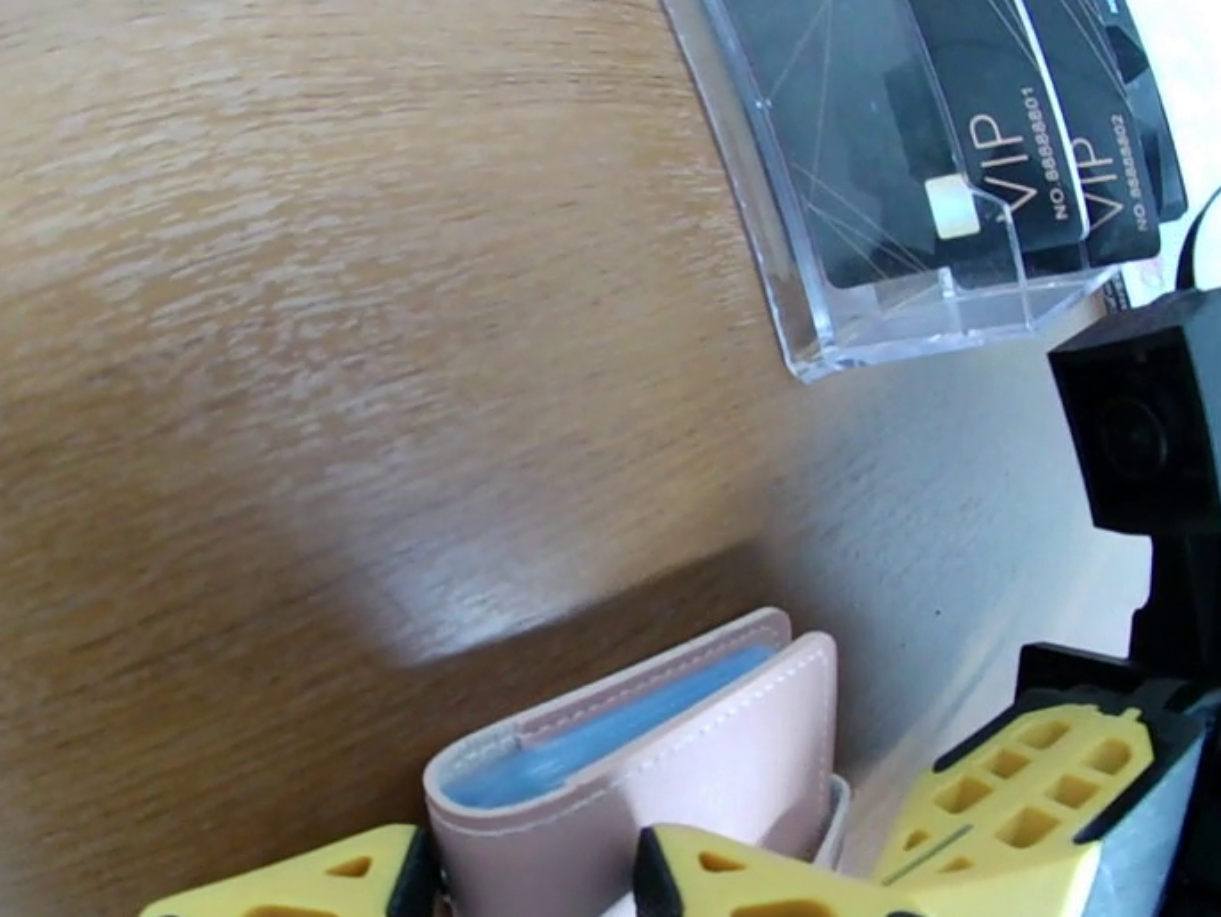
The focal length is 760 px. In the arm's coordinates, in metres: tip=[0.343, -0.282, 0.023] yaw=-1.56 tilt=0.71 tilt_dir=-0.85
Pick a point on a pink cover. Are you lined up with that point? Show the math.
Pink cover: at (739, 768)
Going straight down, the gripper lands at: (567, 842)
Gap right in the image ≈ 0.027 m
Gap up in the image ≈ 0.006 m
Image right, in the arm's axes = (cos(yaw), sin(yaw)) = (cos(-1.56), sin(-1.56)) = (0.011, -1.000)
Image up, in the arm's axes = (-sin(yaw), cos(yaw)) = (1.000, 0.011)
Move = gap right * image right + gap up * image up = 0.027 * (0.011, -1.000) + 0.006 * (1.000, 0.011) = (0.006, -0.027) m
Goal = tip + move = (0.343, -0.282) + (0.006, -0.027) = (0.349, -0.309) m
Distance to move = sqrt(0.006^2 + (-0.027)^2) = 0.028 m
Lined up (within 0.02 m)? 0.028 >= 0.02, so no
